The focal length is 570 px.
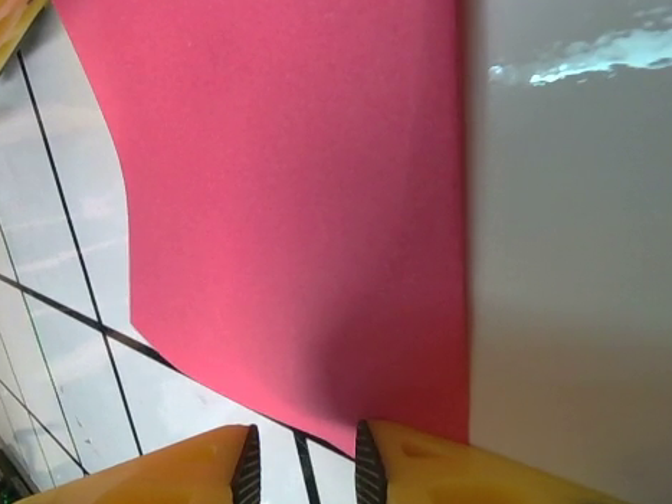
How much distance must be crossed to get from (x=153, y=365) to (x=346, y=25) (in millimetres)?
121

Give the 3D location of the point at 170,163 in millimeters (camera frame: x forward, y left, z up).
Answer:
(113, 33, 18)

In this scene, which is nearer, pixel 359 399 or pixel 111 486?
pixel 111 486

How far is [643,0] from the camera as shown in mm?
49

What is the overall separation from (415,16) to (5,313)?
316 millimetres

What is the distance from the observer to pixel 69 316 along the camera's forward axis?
20.9 cm

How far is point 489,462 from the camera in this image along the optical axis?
75 millimetres

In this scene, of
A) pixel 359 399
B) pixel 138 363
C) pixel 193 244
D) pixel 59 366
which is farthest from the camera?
pixel 59 366

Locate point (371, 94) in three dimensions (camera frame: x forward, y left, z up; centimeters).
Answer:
(7.2, -0.4, 2.0)

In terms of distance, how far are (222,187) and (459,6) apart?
0.056m

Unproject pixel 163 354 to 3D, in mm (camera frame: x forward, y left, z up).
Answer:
(150, 46, -27)

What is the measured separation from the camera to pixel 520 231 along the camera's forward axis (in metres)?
0.064

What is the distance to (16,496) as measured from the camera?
1.661ft

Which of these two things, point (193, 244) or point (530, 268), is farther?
point (193, 244)

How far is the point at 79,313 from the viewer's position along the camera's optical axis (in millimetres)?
198

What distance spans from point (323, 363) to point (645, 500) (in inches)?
1.97

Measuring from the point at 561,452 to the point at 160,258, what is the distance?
9.4 cm

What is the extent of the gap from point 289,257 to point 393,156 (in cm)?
3.0

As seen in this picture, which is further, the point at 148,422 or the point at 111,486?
the point at 148,422

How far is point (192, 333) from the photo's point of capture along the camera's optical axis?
13.2cm

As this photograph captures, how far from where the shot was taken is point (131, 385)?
181 millimetres

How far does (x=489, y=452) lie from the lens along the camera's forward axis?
77mm

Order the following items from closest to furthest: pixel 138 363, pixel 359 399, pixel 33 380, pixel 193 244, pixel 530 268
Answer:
pixel 530 268
pixel 359 399
pixel 193 244
pixel 138 363
pixel 33 380
